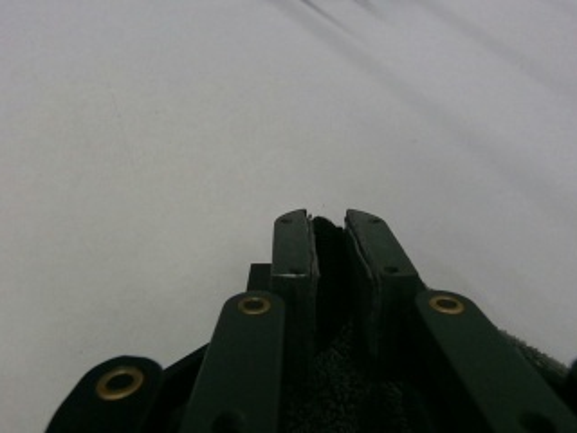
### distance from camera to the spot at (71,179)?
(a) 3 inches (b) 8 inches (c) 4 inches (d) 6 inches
d

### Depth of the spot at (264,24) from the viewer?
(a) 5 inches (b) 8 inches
b

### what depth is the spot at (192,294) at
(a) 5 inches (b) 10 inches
a

